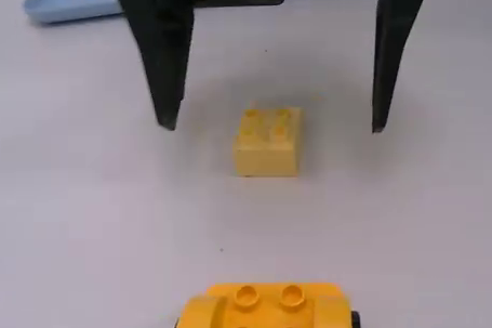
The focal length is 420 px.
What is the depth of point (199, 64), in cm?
31.4
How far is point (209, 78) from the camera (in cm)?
29.8
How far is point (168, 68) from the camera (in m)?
0.19
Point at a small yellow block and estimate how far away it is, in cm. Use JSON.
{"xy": [267, 140], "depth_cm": 21.2}
